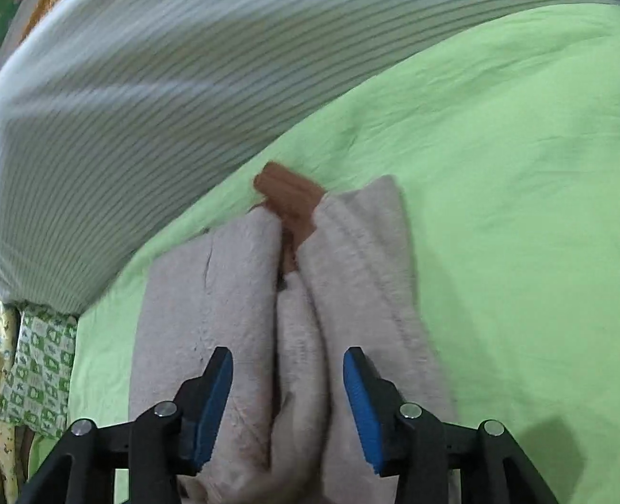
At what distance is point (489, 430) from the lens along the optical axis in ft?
0.205

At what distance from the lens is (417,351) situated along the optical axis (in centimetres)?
11.4

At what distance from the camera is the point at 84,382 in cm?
39.7

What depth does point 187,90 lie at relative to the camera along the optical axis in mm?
224

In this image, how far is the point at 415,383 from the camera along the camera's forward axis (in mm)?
106

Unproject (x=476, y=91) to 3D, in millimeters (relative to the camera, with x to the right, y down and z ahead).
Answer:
(131, -127, 179)

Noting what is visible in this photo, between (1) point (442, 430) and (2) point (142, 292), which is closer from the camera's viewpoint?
(1) point (442, 430)

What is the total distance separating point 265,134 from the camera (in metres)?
0.270

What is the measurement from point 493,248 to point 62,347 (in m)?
0.768

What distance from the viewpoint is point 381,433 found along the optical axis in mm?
68

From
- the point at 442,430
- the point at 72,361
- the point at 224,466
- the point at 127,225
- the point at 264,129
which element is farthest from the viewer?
the point at 72,361

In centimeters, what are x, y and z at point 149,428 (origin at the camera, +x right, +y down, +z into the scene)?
(-4.2, 4.7, 6.0)

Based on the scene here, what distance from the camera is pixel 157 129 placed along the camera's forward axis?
245 mm

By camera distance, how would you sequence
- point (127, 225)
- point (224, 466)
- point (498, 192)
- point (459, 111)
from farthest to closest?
1. point (127, 225)
2. point (459, 111)
3. point (498, 192)
4. point (224, 466)

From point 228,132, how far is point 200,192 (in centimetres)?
8.4

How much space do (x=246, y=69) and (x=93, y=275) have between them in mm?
405

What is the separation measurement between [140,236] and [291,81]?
0.272 metres

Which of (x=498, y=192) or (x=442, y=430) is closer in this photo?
(x=442, y=430)

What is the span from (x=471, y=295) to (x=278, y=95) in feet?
0.737

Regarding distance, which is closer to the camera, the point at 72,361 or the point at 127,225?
the point at 127,225

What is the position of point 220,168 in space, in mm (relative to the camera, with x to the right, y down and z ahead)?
(-93, -89, 293)

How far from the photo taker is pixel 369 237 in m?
0.165

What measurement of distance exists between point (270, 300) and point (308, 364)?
5.0cm
